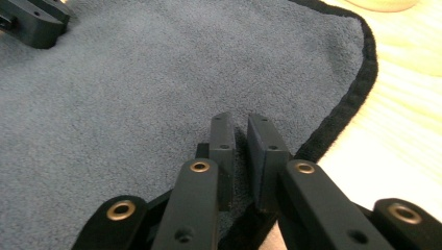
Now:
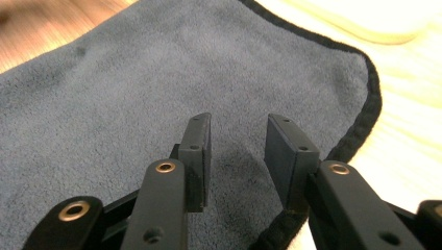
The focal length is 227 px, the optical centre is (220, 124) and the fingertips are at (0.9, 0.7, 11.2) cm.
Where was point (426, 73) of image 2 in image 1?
[426, 41]
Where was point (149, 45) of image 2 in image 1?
[130, 16]
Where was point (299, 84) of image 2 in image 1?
[290, 52]
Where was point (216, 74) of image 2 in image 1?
[201, 44]
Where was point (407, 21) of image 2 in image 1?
out of view
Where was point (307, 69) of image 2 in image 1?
[298, 36]
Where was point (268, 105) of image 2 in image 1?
[257, 75]
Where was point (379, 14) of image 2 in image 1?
out of view
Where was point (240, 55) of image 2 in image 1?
[227, 24]
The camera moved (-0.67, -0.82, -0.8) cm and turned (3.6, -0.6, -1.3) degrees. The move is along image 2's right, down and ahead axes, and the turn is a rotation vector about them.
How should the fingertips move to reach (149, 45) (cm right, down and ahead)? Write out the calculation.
Match in image 1: (130, 16)
Lens distortion: small
With the camera's turn undone = (130, 16) rotated by (-3.6, 0.6, 1.3) degrees = (137, 31)
Parallax in y = 31 − 45 = -14 px
Pixels from centre = 31 − 124 = -93 px
Depth = (focal length × move down − pixels from centre × move ahead) ÷ parallax = (227 × (-0.82) − (-93) × (-0.8)) ÷ (-14) = (-186.14 − 74.4) ÷ (-14) = -260.54 ÷ (-14) = 18.6 cm
Right of the camera = (x − centre x) × depth ÷ focal length = (149 − 220) × 18.6 ÷ 227 = -5.8 cm
Down from the camera = (y − centre y) × depth ÷ focal length = (45 − 124) × 18.6 ÷ 227 = -6.5 cm
From the fingertips = (right, down, depth) − fingertips = (-5.8, -6.5, 18.6) − (0.9, 0.7, 11.2) = (-6.7, -7.2, 7.4) cm
Between the fingers? no
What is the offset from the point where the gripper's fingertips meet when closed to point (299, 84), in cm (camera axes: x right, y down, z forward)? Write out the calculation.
Match in image 1: (290, 52)
Lens distortion: small
With the camera's turn undone = (290, 52) rotated by (-3.6, 0.6, 1.3) degrees = (293, 69)
Parallax in y = 69 − 84 = -15 px
Pixels from centre = 69 − 124 = -55 px
Depth = (focal length × move down − pixels from centre × move ahead) ÷ parallax = (227 × (-0.82) − (-55) × (-0.8)) ÷ (-15) = (-186.14 − 44) ÷ (-15) = -230.14 ÷ (-15) = 15.3 cm
Right of the camera = (x − centre x) × depth ÷ focal length = (299 − 220) × 15.3 ÷ 227 = 5.3 cm
Down from the camera = (y − centre y) × depth ÷ focal length = (84 − 124) × 15.3 ÷ 227 = -2.7 cm
From the fingertips = (right, down, depth) − fingertips = (5.3, -2.7, 15.3) − (0.9, 0.7, 11.2) = (4.4, -3.4, 4.1) cm
Between the fingers? no
